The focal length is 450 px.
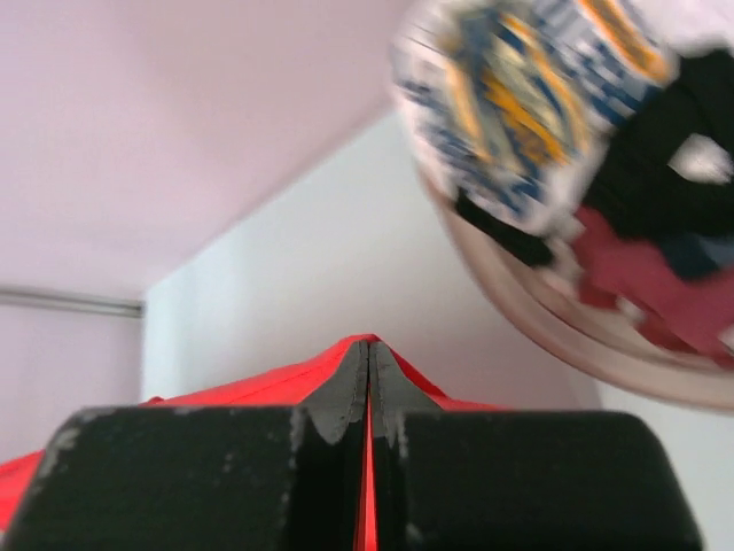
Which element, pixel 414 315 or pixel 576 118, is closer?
pixel 576 118

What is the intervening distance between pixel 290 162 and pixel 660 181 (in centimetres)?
48.0

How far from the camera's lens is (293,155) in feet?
2.030

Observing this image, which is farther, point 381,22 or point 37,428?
point 37,428

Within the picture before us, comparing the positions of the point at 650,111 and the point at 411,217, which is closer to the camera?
the point at 650,111

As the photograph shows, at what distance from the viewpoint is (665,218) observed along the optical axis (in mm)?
255

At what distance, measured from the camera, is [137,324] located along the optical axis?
1.025 m

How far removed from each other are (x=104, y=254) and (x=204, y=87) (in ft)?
1.465

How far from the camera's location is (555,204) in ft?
0.951

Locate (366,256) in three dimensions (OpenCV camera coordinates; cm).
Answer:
(0.0, -4.1, 54.2)

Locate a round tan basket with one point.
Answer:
[574, 344]

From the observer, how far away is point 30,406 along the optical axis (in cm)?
82.9

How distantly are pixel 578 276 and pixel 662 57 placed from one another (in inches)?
5.23

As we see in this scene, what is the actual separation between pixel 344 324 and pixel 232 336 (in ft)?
0.788

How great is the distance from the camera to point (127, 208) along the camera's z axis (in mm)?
681

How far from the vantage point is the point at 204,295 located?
780 mm

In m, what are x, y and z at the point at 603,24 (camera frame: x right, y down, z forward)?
(0.140, -0.157, 0.256)

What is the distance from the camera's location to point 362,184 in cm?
56.9
